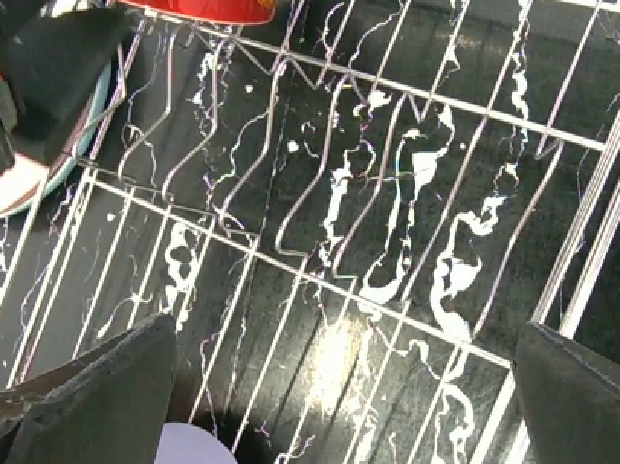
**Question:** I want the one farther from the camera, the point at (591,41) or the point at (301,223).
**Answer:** point at (301,223)

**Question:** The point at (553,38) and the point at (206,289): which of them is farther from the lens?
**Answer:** point at (206,289)

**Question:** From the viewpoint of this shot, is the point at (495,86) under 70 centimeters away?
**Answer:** yes

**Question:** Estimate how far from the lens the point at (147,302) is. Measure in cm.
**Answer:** 38.3

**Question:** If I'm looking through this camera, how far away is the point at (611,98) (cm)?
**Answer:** 28.8

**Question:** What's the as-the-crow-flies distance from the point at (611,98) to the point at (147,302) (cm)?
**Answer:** 29.0

